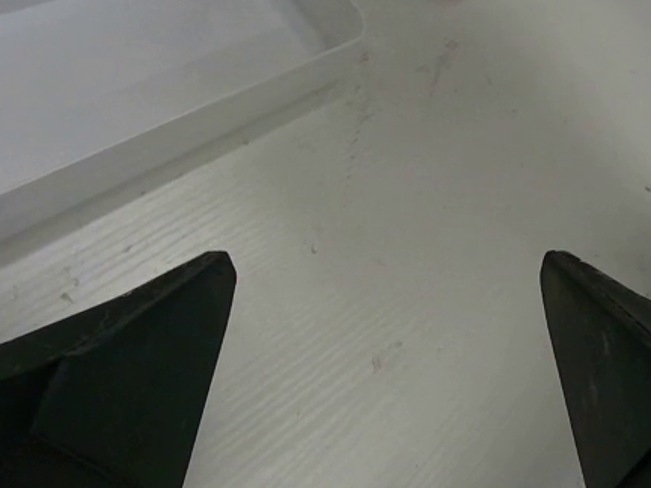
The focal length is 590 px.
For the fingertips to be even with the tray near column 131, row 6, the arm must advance 17.8 cm.
